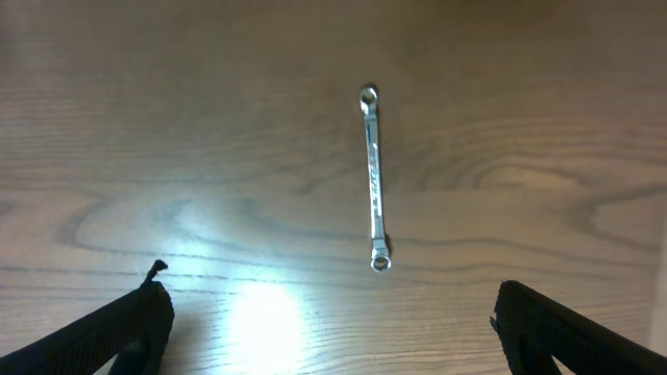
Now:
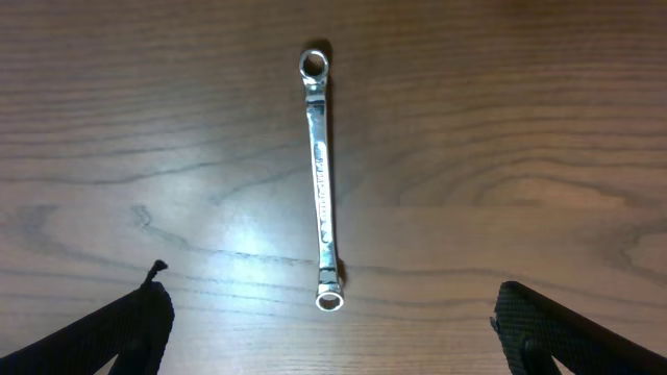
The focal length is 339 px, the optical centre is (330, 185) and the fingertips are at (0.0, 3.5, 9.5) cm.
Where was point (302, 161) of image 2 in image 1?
[360, 159]
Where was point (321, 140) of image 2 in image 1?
[374, 143]
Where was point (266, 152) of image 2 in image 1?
[333, 155]
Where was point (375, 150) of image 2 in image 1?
[407, 151]
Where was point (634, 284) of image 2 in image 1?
[600, 246]
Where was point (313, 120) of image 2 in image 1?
[368, 129]
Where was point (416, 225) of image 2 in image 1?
[437, 204]
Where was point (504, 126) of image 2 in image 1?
[488, 132]
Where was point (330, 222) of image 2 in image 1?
[380, 202]
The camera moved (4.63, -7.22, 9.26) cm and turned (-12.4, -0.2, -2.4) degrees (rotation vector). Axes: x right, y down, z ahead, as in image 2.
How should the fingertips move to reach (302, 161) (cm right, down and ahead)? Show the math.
In image 1: (360, 159)
Lens distortion: small
With the camera's turn undone = (360, 159) rotated by (12.4, 0.2, 2.4) degrees = (365, 84)
Shift in y = 84 - 161 = -77 px
Pixels from centre = 84 - 185 = -101 px
Depth = (focal length * move down - pixels from centre * move ahead) / shift = (339 * (-7.22) - (-101) * 9.26) / (-77) = (-2447.58 - (-935.26)) / (-77) = -1512.32 / (-77) = 19.6 cm
Right of the camera = (x - centre x) * depth / focal length = (302 - 330) * 19.6 / 339 = -1.6 cm
Down from the camera = (y - centre y) * depth / focal length = (161 - 185) * 19.6 / 339 = -1.4 cm
Offset = (right, down, depth) - fingertips = (-1.6, -1.4, 19.6) - (0.0, 3.5, 9.5) = (-1.6, -4.9, 10.1) cm
Between the fingers? no
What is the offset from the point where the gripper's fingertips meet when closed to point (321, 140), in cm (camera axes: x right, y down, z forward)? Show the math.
In image 1: (374, 143)
Lens distortion: small
With the camera's turn undone = (374, 143) rotated by (12.4, 0.2, 2.4) degrees = (381, 67)
Shift in y = 67 - 140 = -73 px
Pixels from centre = 67 - 185 = -118 px
Depth = (focal length * move down - pixels from centre * move ahead) / shift = (339 * (-7.22) - (-118) * 9.26) / (-73) = (-2447.58 - (-1092.68)) / (-73) = -1354.9 / (-73) = 18.6 cm
Right of the camera = (x - centre x) * depth / focal length = (321 - 330) * 18.6 / 339 = -0.5 cm
Down from the camera = (y - centre y) * depth / focal length = (140 - 185) * 18.6 / 339 = -2.5 cm
Offset = (right, down, depth) - fingertips = (-0.5, -2.5, 18.6) - (0.0, 3.5, 9.5) = (-0.5, -6.0, 9.1) cm
Between the fingers? no
